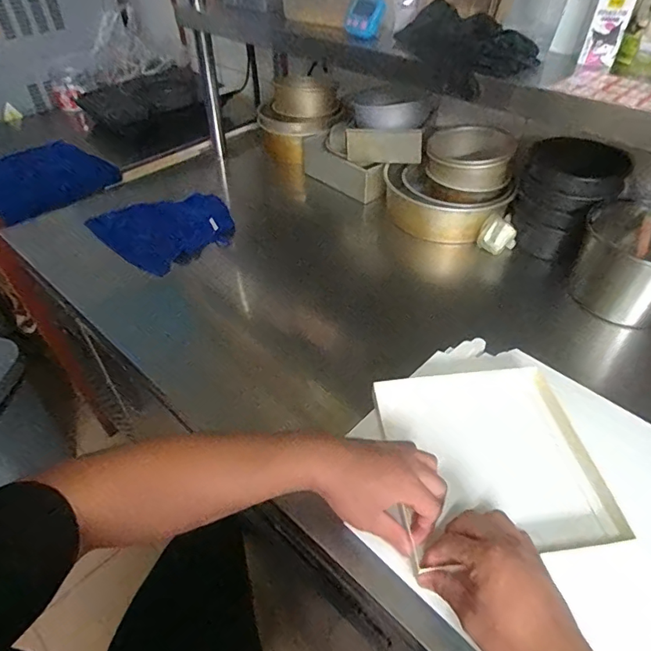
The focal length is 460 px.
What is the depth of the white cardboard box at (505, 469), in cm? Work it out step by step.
Endpoints: (375, 383), (633, 536)
Real size ≈ 34.5 cm
Size in pixels = √((633 - 375)² + (536 - 383)²) = 300 px
Distance from the camera = focal length · real size / size in pixels = 460 · 34.5 / 300 = 52.9 cm
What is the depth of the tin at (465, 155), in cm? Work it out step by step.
Endpoints: (425, 150), (516, 150)
Real size ≈ 17.6 cm
Size in pixels = 516 - 425 = 91 px
Distance from the camera = focal length · real size / size in pixels = 460 · 17.6 / 91 = 89.0 cm
